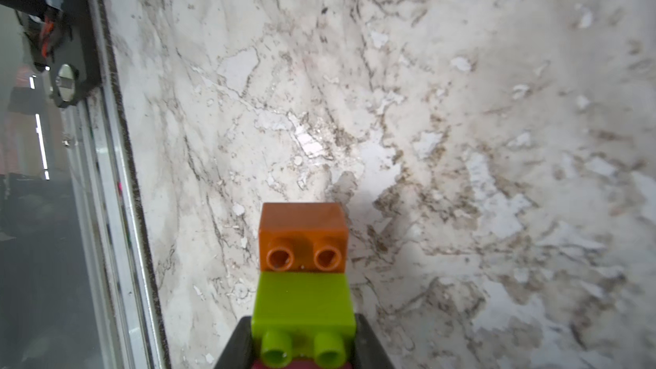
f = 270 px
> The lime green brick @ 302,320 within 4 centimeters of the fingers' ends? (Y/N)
Y.
